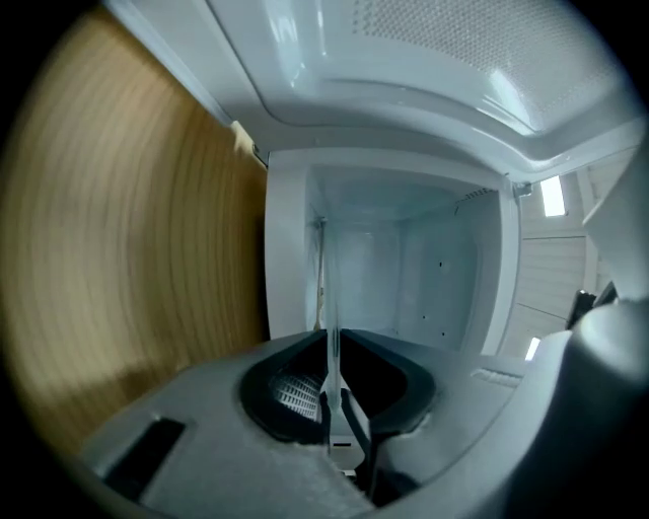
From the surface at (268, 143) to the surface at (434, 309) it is 0.282 m.
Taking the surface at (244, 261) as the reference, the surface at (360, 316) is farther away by 0.223 m.
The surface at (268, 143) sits 0.083 m from the camera.
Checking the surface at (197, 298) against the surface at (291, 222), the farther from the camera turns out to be the surface at (291, 222).
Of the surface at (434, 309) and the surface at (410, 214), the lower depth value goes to the surface at (434, 309).
